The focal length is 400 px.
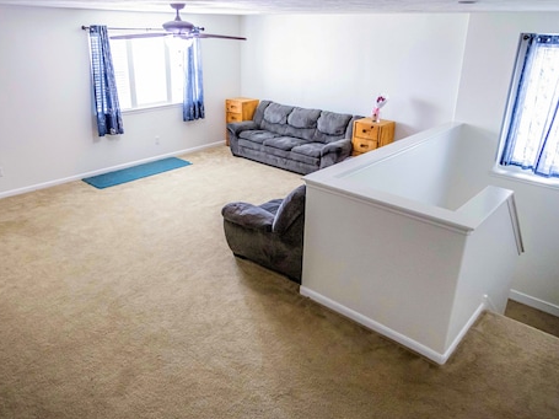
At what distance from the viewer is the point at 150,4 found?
3548mm

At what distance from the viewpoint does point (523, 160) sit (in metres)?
4.77

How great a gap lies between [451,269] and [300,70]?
5.15 metres

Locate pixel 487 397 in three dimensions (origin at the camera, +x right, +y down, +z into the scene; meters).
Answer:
(1.22, 1.10, 2.43)

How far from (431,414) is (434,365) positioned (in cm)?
39

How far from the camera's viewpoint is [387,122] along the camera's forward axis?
5.82 m

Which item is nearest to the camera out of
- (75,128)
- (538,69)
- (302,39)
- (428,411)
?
(428,411)

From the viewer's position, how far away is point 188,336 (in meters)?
2.83

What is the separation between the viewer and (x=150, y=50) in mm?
6110

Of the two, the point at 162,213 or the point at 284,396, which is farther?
the point at 162,213

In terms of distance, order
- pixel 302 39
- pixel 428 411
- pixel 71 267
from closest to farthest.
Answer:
pixel 428 411
pixel 71 267
pixel 302 39

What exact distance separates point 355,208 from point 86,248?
107 inches

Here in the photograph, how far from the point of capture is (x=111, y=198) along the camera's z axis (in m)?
5.09

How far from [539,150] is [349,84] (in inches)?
110

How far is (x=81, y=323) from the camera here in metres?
2.92

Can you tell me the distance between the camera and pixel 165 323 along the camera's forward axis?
2.95 m

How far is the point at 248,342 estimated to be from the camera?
9.16ft

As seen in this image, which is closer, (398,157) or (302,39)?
(398,157)

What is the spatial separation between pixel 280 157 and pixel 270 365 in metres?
4.11

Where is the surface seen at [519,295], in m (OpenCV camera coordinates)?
(2.88, 1.03, 4.94)

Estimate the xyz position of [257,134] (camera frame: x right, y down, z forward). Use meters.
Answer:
(-0.38, -1.27, 6.72)

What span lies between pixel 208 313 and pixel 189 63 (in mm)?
4796

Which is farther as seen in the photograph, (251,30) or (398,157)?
(251,30)
